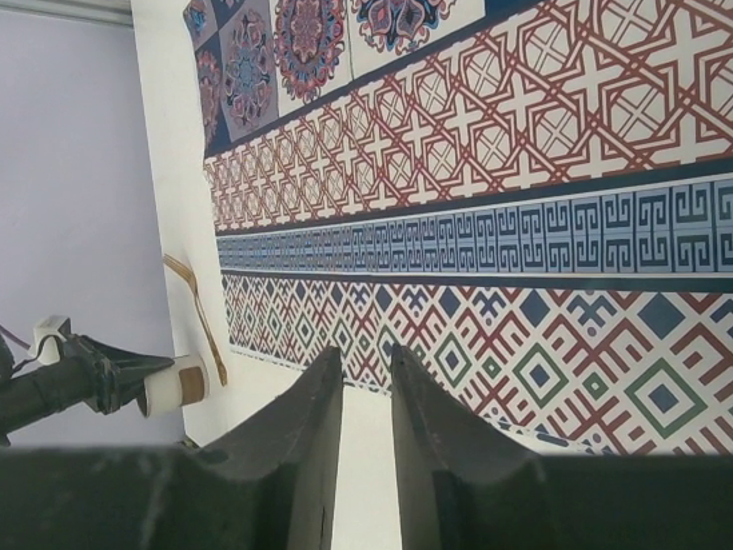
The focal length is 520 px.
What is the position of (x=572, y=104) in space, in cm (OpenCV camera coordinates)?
(9.2, -7.6, 23.4)

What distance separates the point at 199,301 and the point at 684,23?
0.627 meters

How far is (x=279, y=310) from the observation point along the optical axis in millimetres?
503

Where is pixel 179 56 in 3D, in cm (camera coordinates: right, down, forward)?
(-22.9, -26.7, 64.6)

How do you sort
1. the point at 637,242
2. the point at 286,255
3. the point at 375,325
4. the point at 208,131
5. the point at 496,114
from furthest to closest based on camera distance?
the point at 208,131 > the point at 286,255 > the point at 375,325 > the point at 496,114 > the point at 637,242

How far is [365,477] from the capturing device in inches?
16.22

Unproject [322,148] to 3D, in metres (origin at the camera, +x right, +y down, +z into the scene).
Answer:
(-0.034, -0.097, 0.404)

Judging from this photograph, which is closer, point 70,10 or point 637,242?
point 637,242

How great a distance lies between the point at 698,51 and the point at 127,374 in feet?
2.099

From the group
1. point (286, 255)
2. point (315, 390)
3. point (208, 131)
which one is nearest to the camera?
point (315, 390)

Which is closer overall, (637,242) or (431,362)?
(637,242)

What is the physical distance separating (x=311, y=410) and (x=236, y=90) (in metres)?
0.487

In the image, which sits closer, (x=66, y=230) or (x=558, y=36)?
(x=558, y=36)

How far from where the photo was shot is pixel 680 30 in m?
0.195

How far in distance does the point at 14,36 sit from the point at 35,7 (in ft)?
0.176

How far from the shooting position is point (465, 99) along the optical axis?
28.3 cm

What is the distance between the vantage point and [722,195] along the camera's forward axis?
0.619 feet

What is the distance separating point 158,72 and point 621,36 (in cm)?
67.4

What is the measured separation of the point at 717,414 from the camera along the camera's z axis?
19.9 cm

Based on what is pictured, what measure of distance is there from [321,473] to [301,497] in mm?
26

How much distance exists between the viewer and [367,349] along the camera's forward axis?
38.8cm

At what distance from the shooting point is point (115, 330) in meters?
0.855

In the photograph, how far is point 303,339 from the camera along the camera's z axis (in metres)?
0.469
